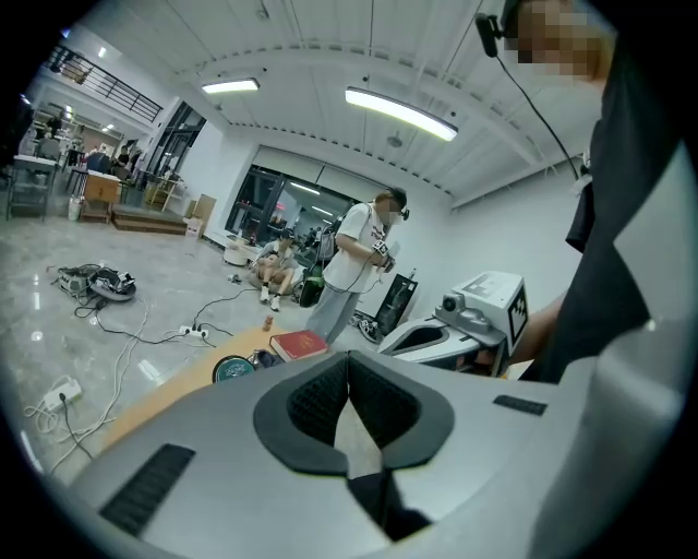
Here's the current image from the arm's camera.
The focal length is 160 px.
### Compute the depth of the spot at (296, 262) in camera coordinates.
The depth is 107.0 in.

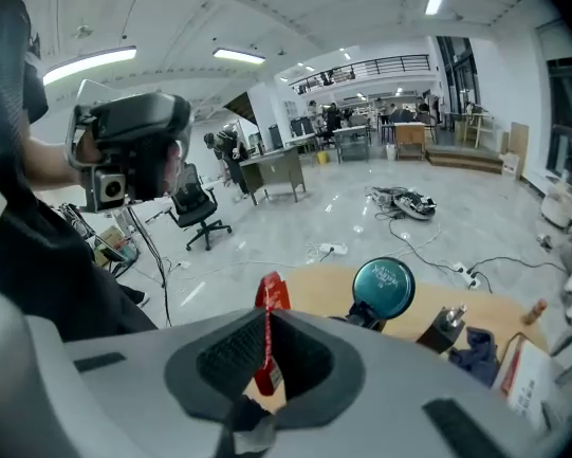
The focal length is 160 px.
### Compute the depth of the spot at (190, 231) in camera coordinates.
The depth is 96.6 in.

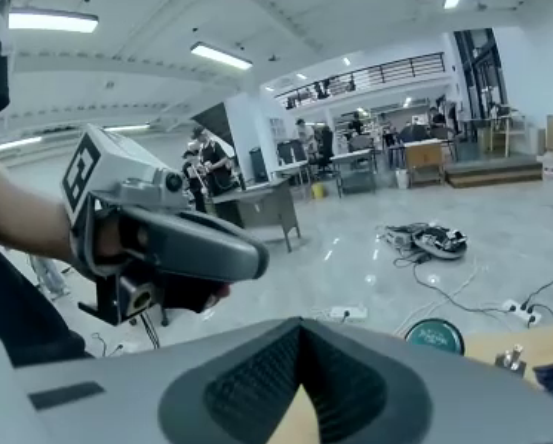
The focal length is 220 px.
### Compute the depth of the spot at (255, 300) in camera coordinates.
The depth is 69.2 in.

